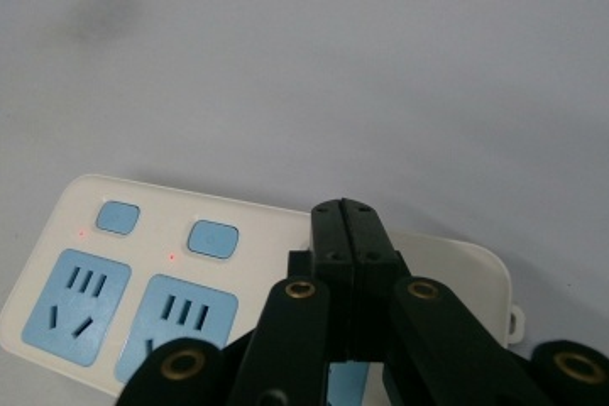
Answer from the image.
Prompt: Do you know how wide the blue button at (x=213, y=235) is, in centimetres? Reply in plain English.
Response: 1.0 cm

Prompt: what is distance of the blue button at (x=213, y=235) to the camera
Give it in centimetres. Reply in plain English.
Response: About 12.3 cm.

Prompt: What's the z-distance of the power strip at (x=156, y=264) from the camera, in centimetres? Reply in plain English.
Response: Maybe 12.4 cm.

